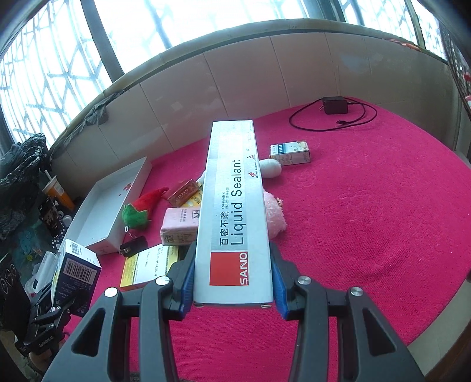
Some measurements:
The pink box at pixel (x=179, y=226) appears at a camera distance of 0.194 metres.
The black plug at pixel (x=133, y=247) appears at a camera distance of 0.238 metres.
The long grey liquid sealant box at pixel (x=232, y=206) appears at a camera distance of 0.121 metres.
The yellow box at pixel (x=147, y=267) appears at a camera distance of 0.203 metres.
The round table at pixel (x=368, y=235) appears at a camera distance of 0.166 metres.
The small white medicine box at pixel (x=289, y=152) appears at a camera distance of 0.288 metres.
